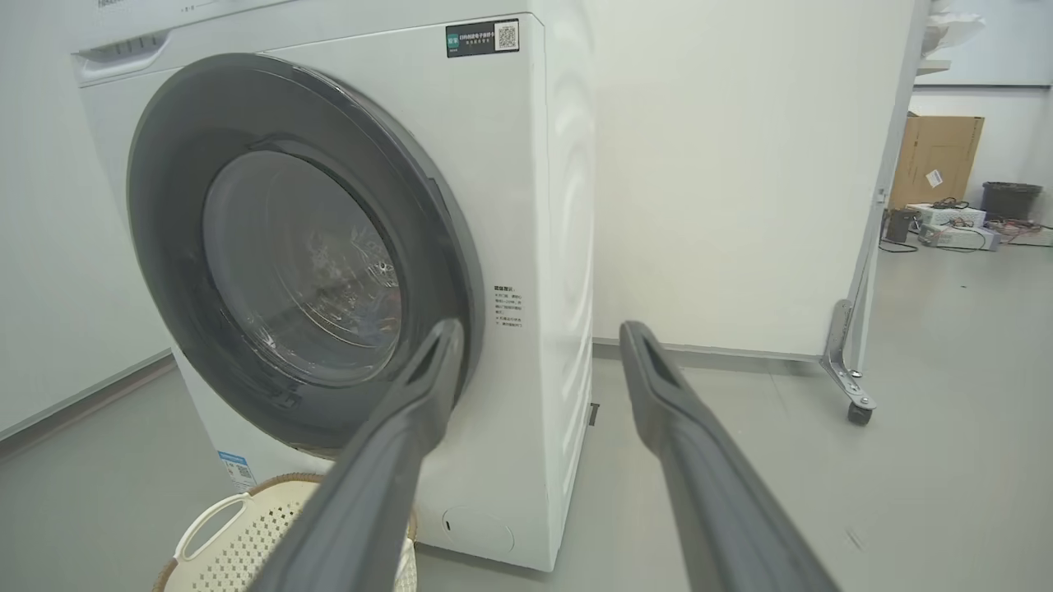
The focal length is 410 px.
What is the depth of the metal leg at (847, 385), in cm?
86.6
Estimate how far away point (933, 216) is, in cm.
208.1
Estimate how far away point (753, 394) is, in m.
0.940
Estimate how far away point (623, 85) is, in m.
0.811
